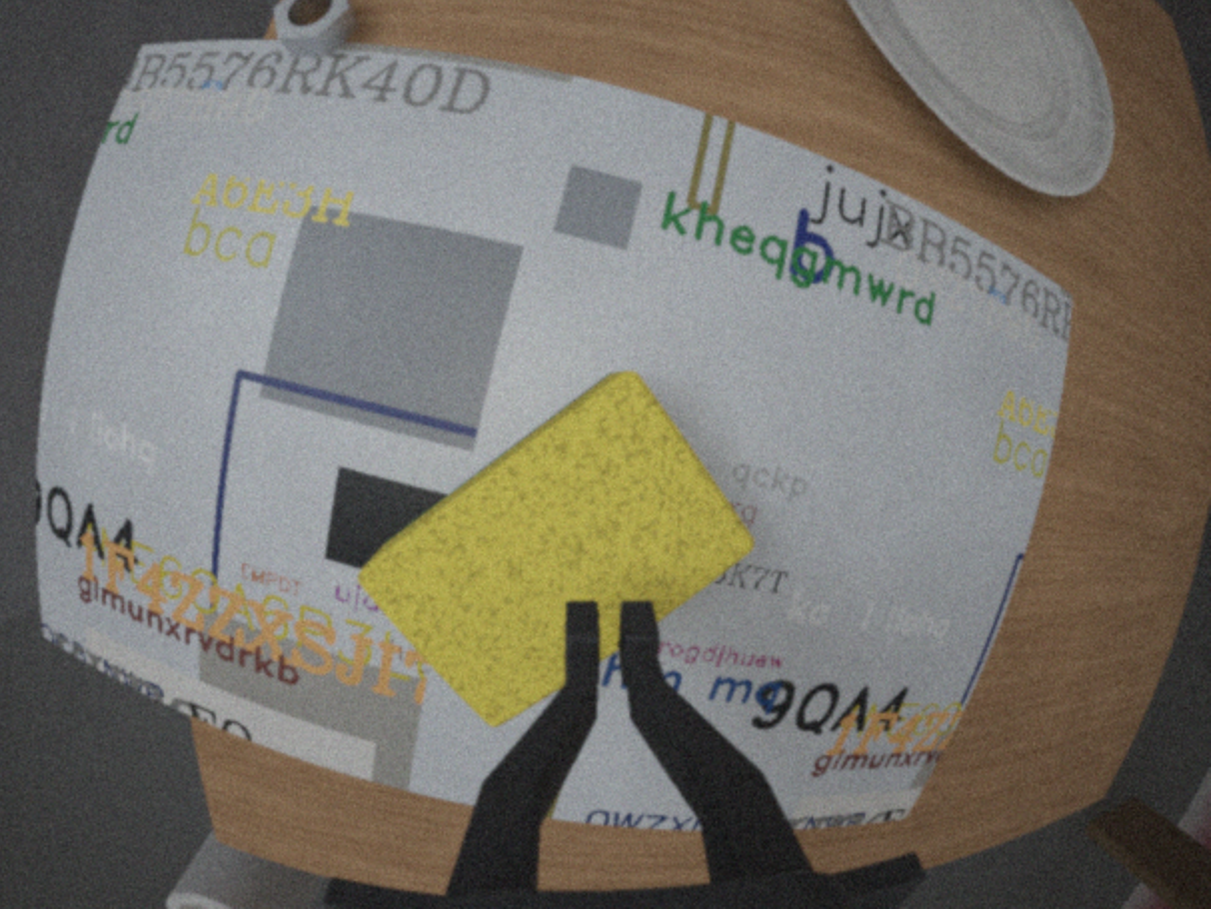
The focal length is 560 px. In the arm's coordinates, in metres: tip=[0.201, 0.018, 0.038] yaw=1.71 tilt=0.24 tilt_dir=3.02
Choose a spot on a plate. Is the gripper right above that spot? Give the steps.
Plate: pixel (990, 56)
Where the gripper would land: (597, 588)
Error right in the image ≈ 0.227 m
Error up in the image ≈ 0.256 m
Image right, in the arm's axes = (cos(yaw), sin(yaw)) = (cos(1.71), sin(1.71)) = (-0.139, 0.990)
Image up, in the arm's axes = (-sin(yaw), cos(yaw)) = (-0.990, -0.139)
Move = error right * image right + error up * image up = 0.227 * (-0.139, 0.990) + 0.256 * (-0.990, -0.139) = (-0.285, 0.189) m
Target = tip + move = (0.201, 0.018) + (-0.285, 0.189) = (-0.084, 0.207) m
Distance to move = sqrt((-0.285)^2 + 0.189^2) = 0.342 m
Lined up (within 0.02 m)? 0.342 >= 0.02, so no
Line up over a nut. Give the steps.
Nut: pixel (310, 6)
Where the gripper would land: (597, 588)
Error right in the image ≈ -0.122 m
Error up in the image ≈ 0.232 m
Image right, in the arm's axes = (cos(yaw), sin(yaw)) = (cos(1.71), sin(1.71)) = (-0.139, 0.990)
Image up, in the arm's axes = (-sin(yaw), cos(yaw)) = (-0.990, -0.139)
Move = error right * image right + error up * image up = -0.122 * (-0.139, 0.990) + 0.232 * (-0.990, -0.139) = (-0.213, -0.153) m
Target = tip + move = (0.201, 0.018) + (-0.213, -0.153) = (-0.012, -0.135) m
Distance to move = sqrt((-0.213)^2 + (-0.153)^2) = 0.262 m
Lined up already (within 0.02 m)? 0.262 >= 0.02, so no
